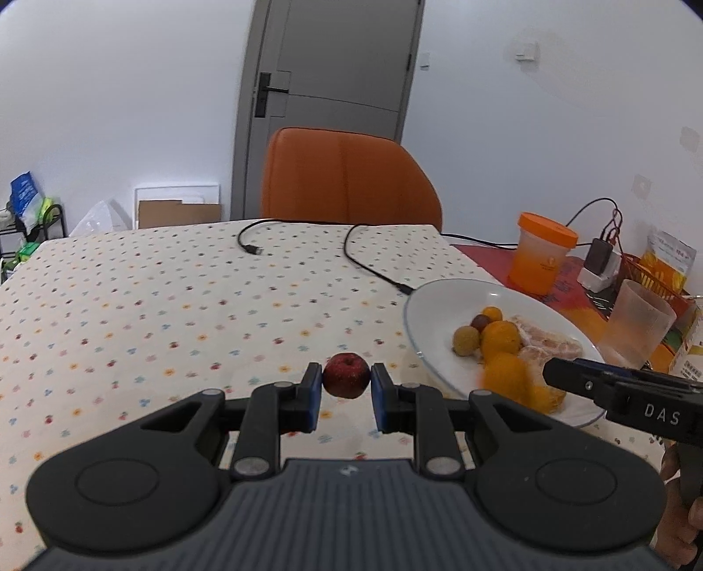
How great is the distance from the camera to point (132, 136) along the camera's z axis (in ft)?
4.056

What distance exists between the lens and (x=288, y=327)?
0.286 m

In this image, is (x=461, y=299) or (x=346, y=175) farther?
(x=346, y=175)

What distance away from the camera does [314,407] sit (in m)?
0.104

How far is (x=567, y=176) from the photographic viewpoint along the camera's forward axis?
781mm

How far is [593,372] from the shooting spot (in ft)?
0.479

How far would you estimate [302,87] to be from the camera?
55.26 inches

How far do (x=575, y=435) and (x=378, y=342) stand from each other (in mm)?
233

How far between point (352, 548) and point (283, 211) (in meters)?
0.554

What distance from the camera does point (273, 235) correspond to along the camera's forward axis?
1.548 feet

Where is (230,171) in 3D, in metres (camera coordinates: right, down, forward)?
(-0.614, -0.627, 1.524)

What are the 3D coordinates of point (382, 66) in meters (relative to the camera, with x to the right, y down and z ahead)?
(0.177, -1.224, 1.452)

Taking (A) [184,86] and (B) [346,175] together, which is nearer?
(B) [346,175]

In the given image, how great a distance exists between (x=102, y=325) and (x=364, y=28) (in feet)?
5.944

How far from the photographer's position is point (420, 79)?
1.452 metres

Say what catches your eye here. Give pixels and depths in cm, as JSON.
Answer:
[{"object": "orange chair", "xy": [347, 176], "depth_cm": 71.0}, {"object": "small dark red fruit", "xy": [346, 376], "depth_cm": 14.4}, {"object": "white plate", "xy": [424, 308], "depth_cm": 29.6}]

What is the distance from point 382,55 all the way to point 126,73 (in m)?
1.346

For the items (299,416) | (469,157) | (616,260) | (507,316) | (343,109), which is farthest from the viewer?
(343,109)
